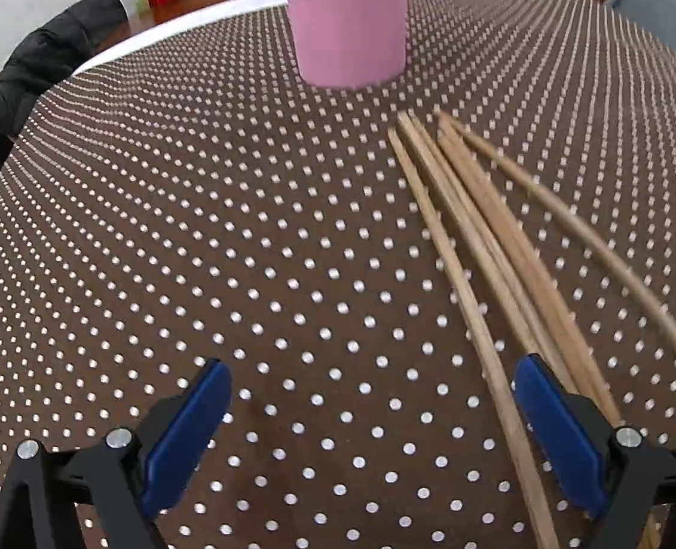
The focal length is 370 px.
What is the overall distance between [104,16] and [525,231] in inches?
33.75

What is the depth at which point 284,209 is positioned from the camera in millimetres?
172

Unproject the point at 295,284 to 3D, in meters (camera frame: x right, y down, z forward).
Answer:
(-0.018, 0.004, 0.152)

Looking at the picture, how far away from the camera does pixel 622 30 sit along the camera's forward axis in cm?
28.4

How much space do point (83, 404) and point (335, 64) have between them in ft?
0.793

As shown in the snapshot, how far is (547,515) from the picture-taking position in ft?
0.284

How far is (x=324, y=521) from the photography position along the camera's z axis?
3.96 inches

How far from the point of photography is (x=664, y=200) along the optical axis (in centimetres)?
14.6

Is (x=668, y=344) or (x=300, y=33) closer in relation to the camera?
(x=668, y=344)

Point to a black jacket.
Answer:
(46, 68)

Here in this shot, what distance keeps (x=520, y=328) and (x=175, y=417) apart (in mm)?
117

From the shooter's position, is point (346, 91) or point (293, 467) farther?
point (346, 91)

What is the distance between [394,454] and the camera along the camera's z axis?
0.362 ft

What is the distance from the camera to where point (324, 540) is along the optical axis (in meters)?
0.097

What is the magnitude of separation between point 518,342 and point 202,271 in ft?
0.445

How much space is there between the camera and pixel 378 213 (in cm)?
16.5

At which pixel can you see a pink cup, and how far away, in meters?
[346, 5], 0.177 meters

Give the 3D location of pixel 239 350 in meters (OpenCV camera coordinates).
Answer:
(-0.039, 0.030, 0.139)

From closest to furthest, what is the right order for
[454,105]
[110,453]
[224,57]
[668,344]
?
1. [110,453]
2. [668,344]
3. [454,105]
4. [224,57]
